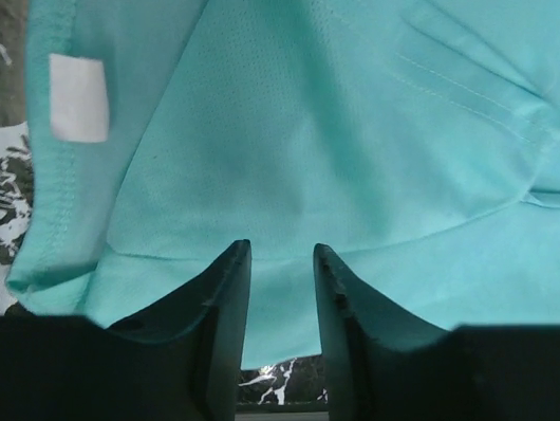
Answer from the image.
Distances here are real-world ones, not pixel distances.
Operator: How far is pixel (61, 134) away from pixel (331, 234)?
Robot: 11.0 cm
Operator: What's farther from the viewpoint: pixel (331, 234) or pixel (340, 270)?
Robot: pixel (331, 234)
Operator: closer to camera: pixel (61, 134) or pixel (481, 89)?
Robot: pixel (61, 134)
